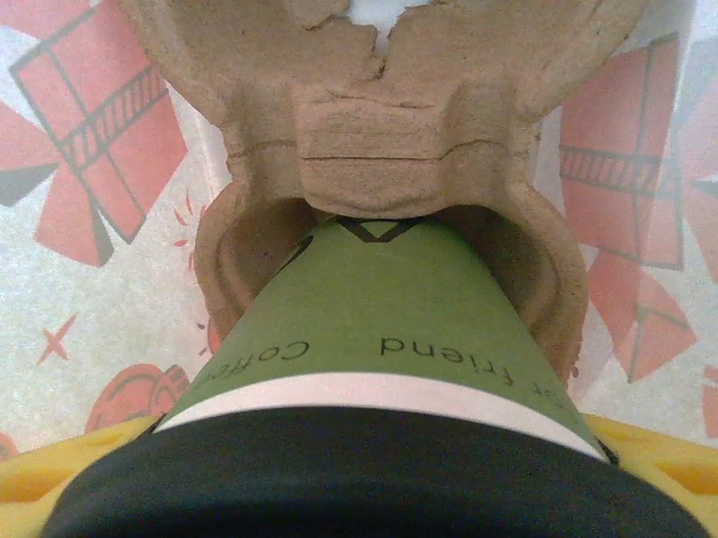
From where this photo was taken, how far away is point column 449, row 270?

~9.1 centimetres

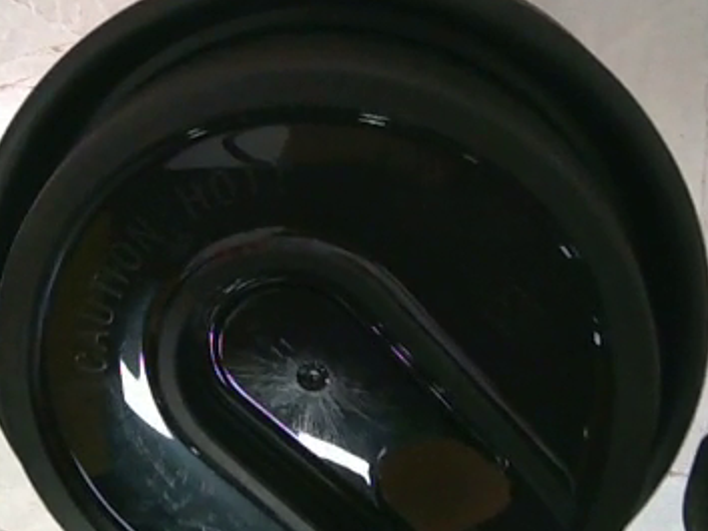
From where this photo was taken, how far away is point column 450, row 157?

~7.7 centimetres

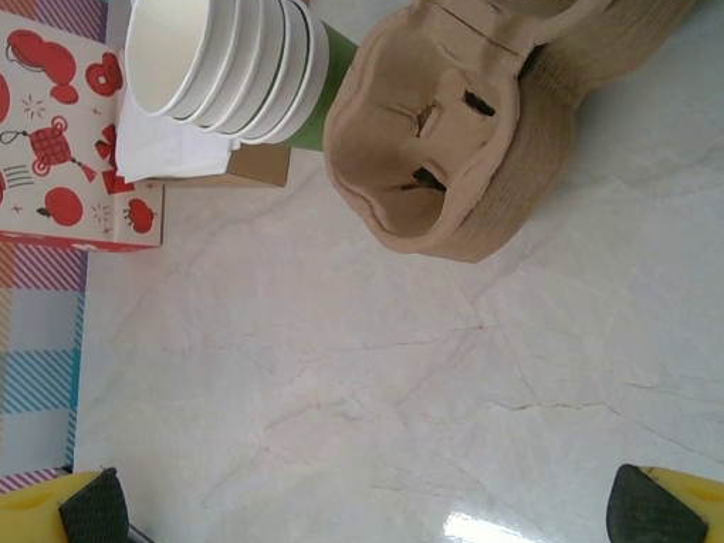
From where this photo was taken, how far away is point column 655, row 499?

~7.8 centimetres

